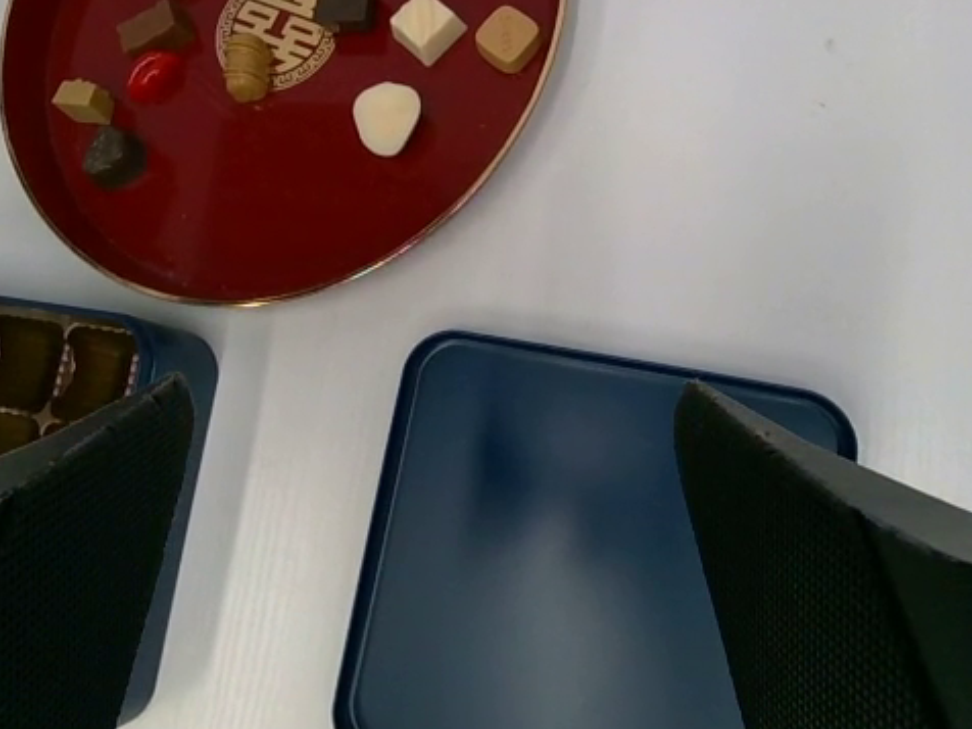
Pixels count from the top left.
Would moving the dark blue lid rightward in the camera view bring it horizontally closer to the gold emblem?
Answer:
No.
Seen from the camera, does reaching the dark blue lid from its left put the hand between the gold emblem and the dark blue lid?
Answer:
Yes.
